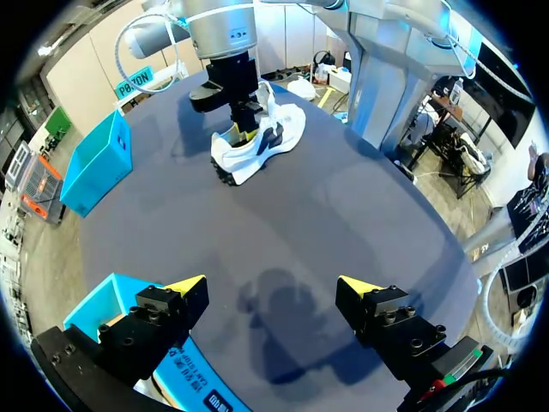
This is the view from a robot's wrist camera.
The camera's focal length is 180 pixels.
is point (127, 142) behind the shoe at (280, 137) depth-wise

yes

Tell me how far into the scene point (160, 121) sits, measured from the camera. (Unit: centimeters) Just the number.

57.9

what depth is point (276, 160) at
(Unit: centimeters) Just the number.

43.2

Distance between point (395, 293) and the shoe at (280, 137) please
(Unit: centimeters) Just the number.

39.7

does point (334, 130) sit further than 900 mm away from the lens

no

